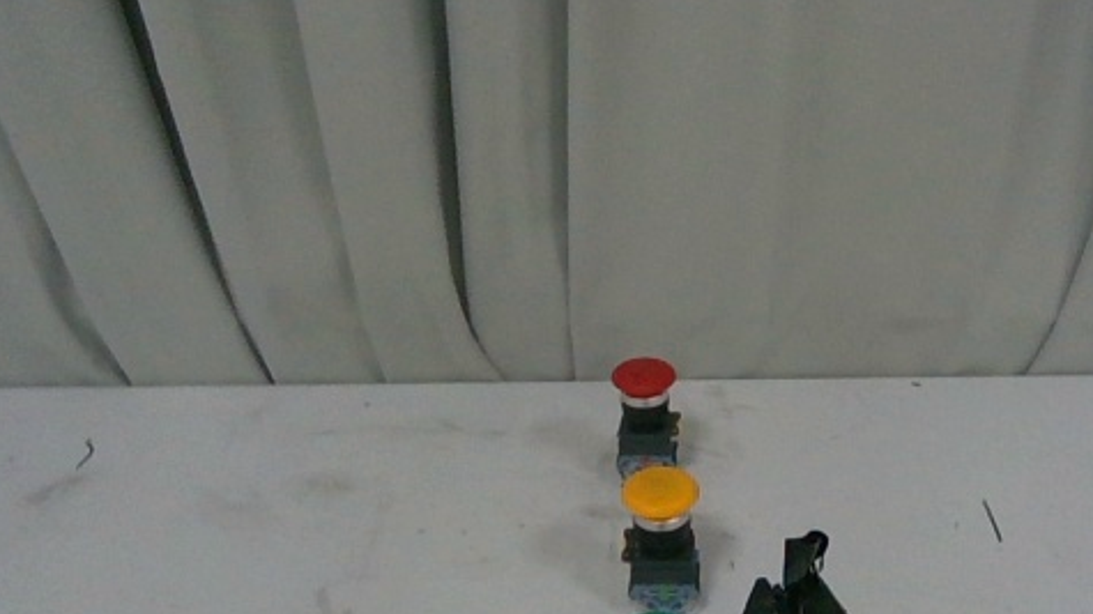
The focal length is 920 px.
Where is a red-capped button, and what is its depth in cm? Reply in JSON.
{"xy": [643, 378], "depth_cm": 54.6}
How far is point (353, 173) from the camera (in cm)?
56.8
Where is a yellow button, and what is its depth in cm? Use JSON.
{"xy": [659, 493], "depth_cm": 44.8}
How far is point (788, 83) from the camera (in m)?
0.539
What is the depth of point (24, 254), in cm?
62.0
